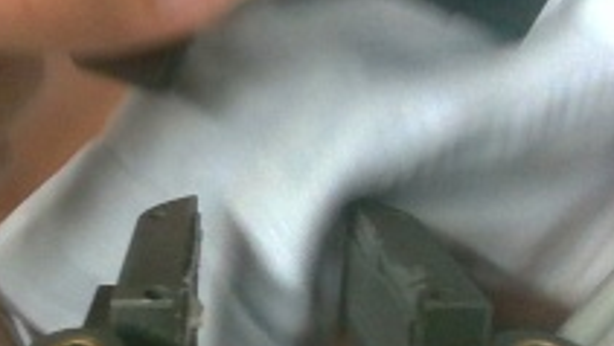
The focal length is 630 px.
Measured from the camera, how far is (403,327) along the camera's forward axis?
9.5cm

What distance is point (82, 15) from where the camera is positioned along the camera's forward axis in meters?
0.068

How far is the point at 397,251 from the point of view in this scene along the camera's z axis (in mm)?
106

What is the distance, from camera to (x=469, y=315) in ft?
0.298

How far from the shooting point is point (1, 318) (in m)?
0.164

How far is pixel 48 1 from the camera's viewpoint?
65 mm

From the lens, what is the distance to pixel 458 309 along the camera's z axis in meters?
0.090
